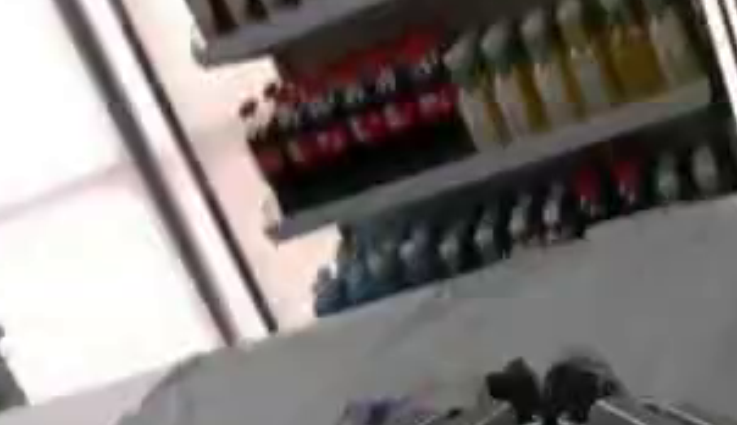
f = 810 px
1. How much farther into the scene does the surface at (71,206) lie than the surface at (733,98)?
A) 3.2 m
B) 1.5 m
B
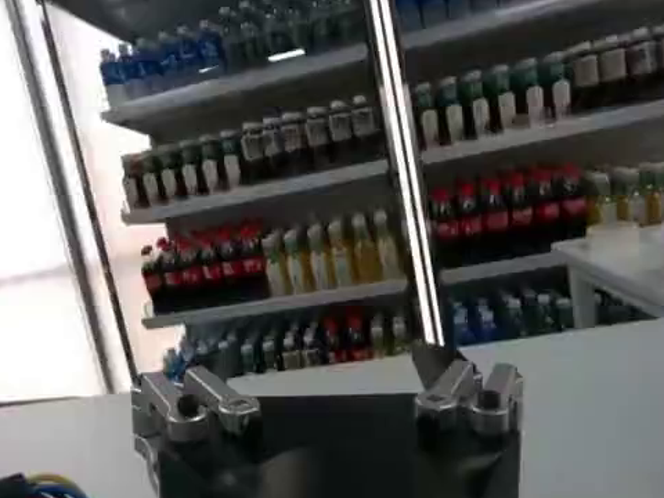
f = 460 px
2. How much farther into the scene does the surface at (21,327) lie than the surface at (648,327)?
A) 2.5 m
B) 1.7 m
B
